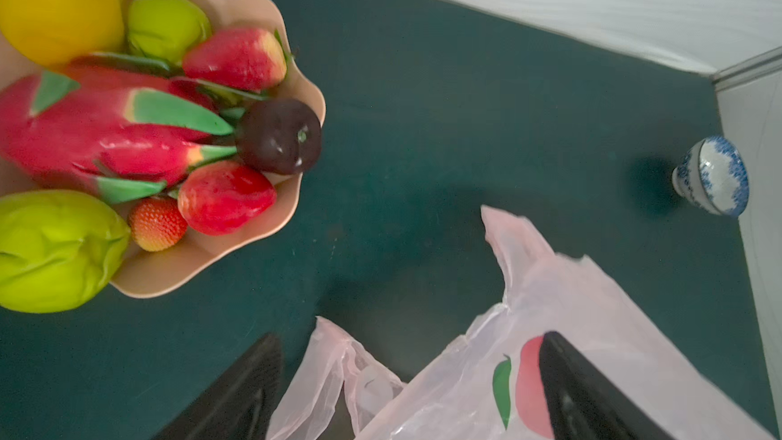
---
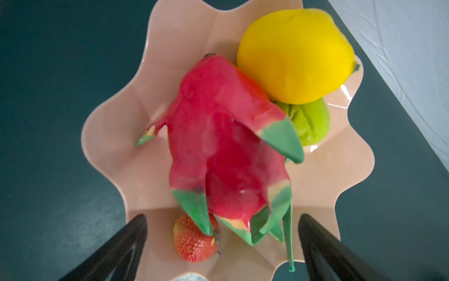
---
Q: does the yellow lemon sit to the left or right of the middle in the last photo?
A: right
